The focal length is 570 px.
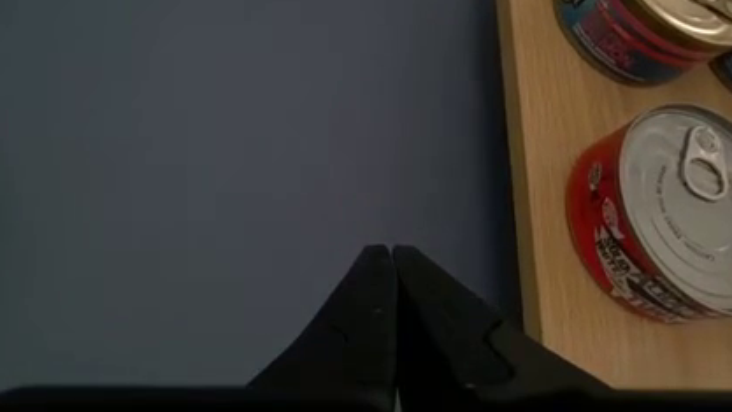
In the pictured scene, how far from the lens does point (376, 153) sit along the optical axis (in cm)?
27.1

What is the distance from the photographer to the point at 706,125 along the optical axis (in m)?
0.240

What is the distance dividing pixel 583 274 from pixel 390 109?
0.381 ft

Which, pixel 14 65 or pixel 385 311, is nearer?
pixel 385 311

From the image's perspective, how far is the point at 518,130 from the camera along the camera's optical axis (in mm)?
251

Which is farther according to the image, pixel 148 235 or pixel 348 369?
pixel 148 235

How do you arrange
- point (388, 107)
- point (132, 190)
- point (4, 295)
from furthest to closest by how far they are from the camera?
point (388, 107) → point (132, 190) → point (4, 295)

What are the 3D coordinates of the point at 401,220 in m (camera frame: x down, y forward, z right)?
(0.006, 0.264, 0.016)

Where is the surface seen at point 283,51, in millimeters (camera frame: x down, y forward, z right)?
(-75, 273, -40)

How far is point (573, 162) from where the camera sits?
0.251 m

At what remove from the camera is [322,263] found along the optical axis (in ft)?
0.803

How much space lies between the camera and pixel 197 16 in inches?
10.40

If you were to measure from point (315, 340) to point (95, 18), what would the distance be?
235 millimetres

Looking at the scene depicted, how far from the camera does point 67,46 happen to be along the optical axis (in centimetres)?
23.8

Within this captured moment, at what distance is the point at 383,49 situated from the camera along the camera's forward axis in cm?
29.3

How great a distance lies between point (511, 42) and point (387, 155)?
0.078m

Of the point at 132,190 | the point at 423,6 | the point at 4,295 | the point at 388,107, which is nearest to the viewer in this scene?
the point at 4,295

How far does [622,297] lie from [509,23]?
0.132 meters

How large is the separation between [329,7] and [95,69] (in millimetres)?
119

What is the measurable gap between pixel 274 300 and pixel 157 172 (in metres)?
0.072

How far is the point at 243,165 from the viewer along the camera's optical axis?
0.811 ft

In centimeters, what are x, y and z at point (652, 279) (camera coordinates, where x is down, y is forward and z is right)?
(2.6, 21.1, 10.1)

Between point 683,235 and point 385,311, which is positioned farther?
point 683,235
